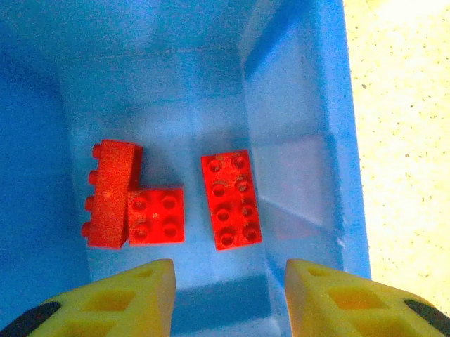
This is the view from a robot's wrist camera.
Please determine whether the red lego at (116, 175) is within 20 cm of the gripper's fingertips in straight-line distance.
Yes.
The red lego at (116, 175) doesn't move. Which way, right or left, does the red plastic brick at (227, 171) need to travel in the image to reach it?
left
